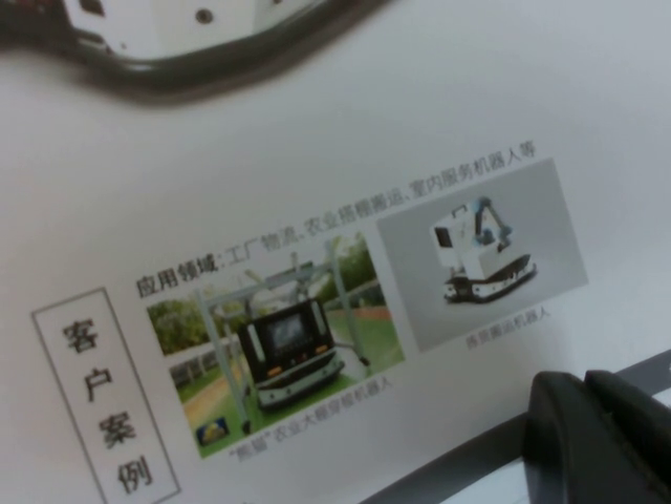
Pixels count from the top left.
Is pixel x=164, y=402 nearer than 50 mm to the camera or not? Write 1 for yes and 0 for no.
0
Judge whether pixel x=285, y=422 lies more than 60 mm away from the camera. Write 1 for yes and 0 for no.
1
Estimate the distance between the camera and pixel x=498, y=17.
125 mm.
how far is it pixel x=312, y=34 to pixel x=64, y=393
74 mm.
